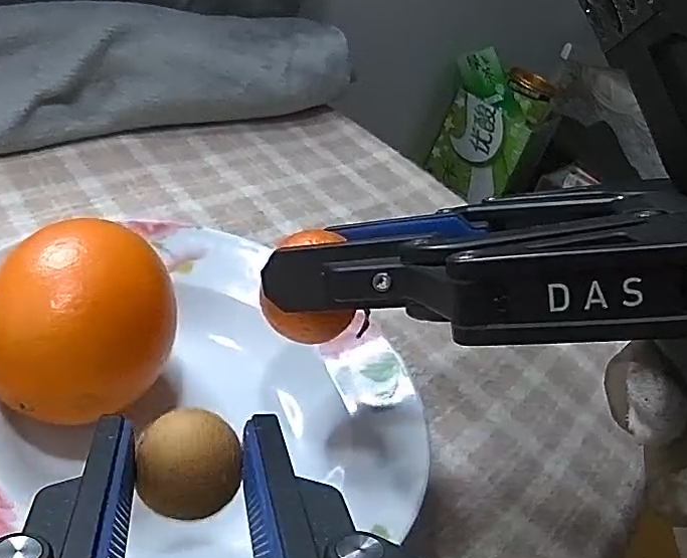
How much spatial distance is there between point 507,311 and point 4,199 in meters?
0.264

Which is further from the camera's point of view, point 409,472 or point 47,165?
point 47,165

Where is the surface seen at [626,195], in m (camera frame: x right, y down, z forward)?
(0.087, -0.024, 0.173)

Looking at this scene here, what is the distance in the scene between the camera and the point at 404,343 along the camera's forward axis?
307 mm

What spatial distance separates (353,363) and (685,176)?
0.472 feet

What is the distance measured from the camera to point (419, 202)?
1.467 feet

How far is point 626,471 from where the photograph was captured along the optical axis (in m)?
0.293

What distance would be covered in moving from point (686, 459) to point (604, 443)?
15.8 centimetres

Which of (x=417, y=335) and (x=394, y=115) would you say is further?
(x=394, y=115)

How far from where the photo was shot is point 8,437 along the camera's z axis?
0.563 ft

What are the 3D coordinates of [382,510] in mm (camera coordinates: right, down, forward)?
(15, 72, 187)

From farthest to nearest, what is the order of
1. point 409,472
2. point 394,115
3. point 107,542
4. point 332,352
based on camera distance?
point 394,115
point 332,352
point 409,472
point 107,542

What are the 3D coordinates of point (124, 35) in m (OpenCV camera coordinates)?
(-0.132, -0.155, 0.352)

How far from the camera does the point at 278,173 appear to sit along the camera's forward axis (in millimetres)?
405

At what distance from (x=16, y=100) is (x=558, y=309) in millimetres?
311

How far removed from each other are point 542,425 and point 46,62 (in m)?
0.338

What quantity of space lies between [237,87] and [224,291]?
21.5cm

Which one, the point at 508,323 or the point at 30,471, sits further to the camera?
the point at 30,471

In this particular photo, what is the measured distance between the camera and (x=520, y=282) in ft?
0.394

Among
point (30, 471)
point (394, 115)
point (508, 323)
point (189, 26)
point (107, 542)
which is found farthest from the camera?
point (394, 115)

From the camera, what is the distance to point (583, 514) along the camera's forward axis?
0.260m

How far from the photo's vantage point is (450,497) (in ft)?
0.788

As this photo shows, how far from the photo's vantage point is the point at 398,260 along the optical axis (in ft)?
0.520
